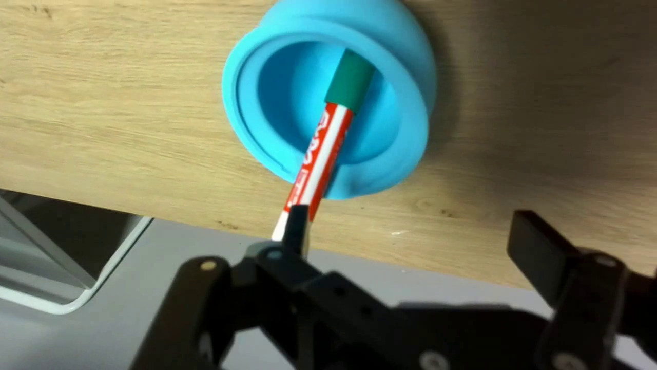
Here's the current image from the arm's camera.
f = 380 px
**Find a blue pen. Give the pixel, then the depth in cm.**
I don't see a blue pen.

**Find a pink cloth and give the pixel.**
I'd need a view that shows the pink cloth, and this one doesn't.

**Pick the nearer of the spot at (152, 252) and the spot at (491, 123).**
It looks like the spot at (491, 123) is nearer.

